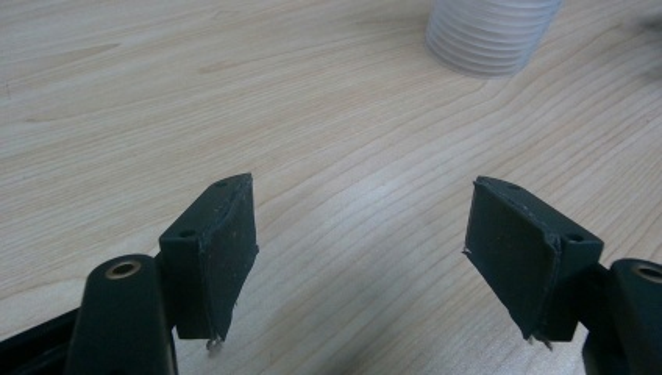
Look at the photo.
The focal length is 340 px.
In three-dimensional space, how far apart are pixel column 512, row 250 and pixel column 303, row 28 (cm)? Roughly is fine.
21
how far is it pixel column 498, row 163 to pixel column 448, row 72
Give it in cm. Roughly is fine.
8
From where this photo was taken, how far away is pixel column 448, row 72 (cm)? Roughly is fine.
22
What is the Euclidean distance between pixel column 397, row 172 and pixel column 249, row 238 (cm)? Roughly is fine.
9
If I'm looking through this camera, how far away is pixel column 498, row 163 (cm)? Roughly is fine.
17
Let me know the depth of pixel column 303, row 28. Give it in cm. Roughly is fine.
24
